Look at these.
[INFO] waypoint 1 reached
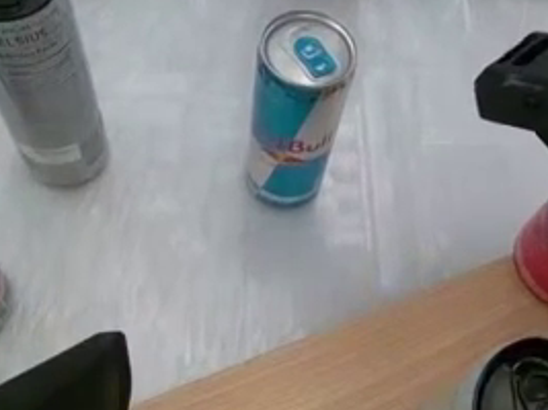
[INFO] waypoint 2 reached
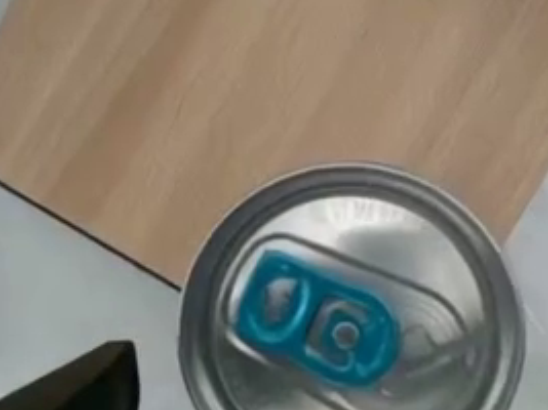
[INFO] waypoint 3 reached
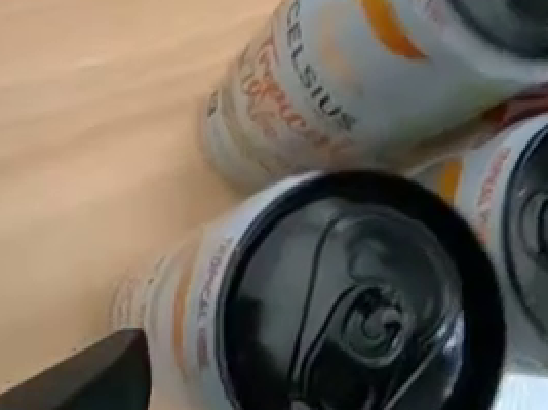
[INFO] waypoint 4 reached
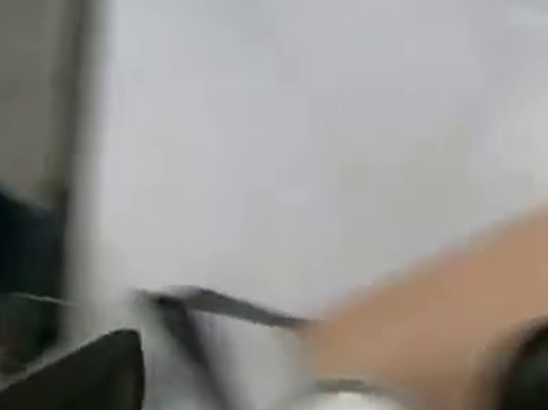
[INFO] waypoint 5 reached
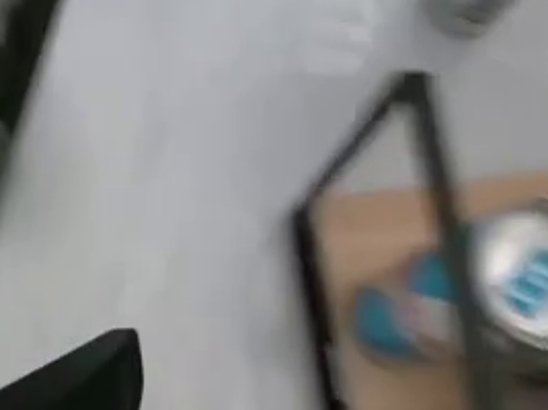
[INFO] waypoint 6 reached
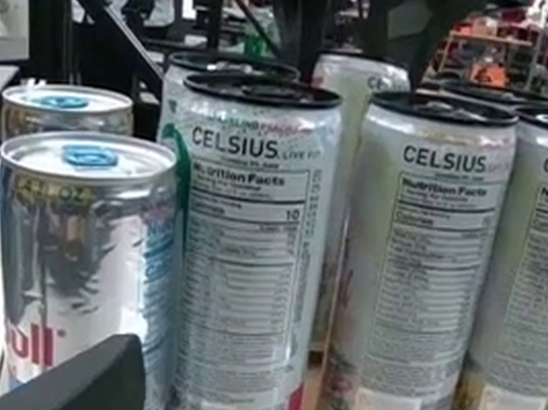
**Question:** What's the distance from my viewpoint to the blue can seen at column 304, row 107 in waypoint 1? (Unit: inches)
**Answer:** 14.0in

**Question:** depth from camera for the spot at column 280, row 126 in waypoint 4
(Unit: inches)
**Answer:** 17.0in

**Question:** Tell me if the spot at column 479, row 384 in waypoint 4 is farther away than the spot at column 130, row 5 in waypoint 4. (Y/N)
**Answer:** N

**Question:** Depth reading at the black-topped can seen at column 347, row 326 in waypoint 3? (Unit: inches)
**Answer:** 4.3in

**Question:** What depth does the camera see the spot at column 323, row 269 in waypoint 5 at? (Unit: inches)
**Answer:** 13.6in

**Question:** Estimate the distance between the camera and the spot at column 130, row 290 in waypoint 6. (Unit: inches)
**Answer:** 8.1in

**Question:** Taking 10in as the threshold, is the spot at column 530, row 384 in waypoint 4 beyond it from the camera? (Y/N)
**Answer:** N

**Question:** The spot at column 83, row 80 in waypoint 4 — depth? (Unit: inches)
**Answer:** 18.9in

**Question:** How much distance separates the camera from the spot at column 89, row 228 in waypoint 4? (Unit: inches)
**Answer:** 17.6in

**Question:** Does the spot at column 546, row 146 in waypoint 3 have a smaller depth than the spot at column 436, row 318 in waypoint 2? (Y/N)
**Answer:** N

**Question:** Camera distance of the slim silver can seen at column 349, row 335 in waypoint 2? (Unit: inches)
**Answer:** 3.9in

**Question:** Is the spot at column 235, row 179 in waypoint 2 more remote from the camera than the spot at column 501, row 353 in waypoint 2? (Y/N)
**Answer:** Y

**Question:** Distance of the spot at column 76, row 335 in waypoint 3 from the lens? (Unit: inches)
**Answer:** 9.4in

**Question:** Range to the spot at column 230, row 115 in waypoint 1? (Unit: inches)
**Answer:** 19.5in

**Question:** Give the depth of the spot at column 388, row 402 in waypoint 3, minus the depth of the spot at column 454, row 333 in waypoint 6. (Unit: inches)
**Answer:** -5.6in

